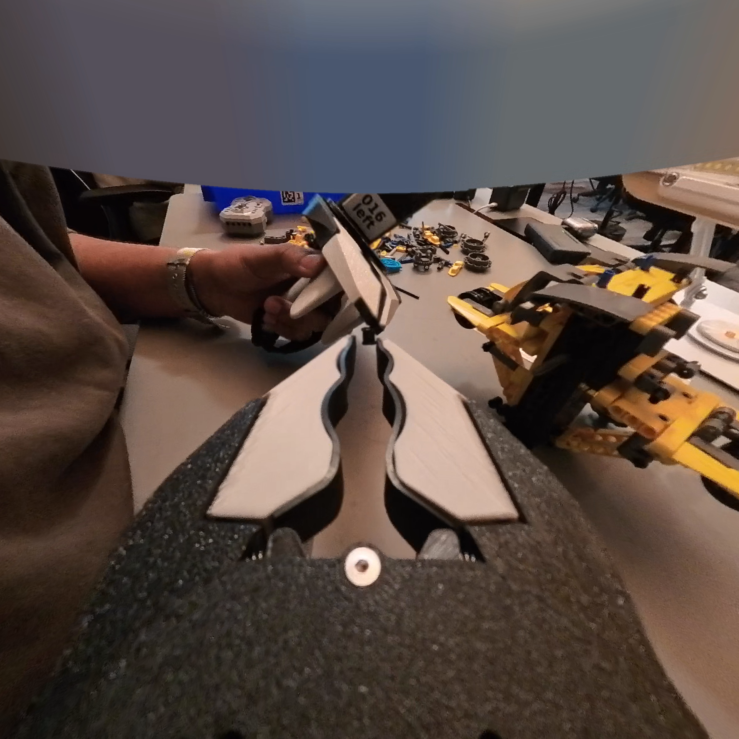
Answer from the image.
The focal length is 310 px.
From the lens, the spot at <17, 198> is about 18.9 cm away.
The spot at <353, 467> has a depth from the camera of 21.0 cm.
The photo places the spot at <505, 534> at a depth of 6.1 cm.
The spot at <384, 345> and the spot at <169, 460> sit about 17.6 cm from each other.
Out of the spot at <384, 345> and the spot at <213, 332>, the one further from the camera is the spot at <213, 332>.
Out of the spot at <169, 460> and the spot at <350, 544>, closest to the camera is the spot at <350, 544>.
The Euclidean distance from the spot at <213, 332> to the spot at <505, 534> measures 31.7 cm.
